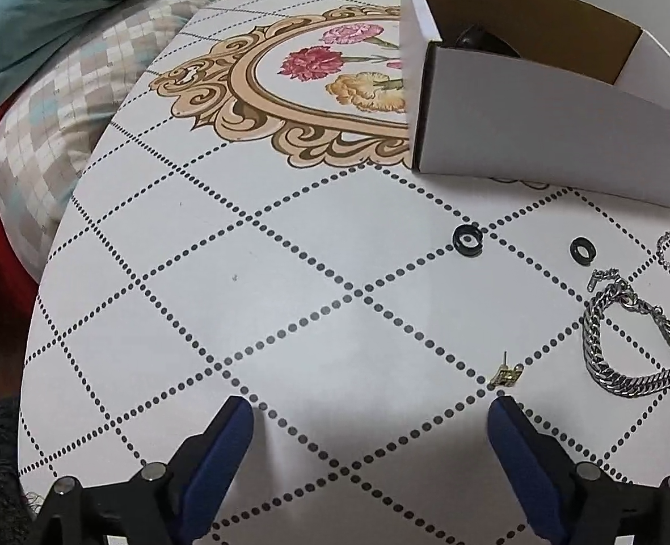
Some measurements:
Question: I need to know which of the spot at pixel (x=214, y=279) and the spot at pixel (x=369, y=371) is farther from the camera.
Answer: the spot at pixel (x=214, y=279)

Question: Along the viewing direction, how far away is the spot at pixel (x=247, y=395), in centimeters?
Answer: 12cm

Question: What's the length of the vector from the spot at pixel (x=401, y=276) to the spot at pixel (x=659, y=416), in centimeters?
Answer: 14cm

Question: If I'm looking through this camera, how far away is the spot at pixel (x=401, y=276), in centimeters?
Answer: 14cm

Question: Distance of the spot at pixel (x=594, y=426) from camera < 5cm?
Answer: no

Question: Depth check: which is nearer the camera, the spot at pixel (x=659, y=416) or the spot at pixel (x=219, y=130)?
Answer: the spot at pixel (x=659, y=416)

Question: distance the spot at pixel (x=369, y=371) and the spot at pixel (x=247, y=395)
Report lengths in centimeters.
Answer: 5cm

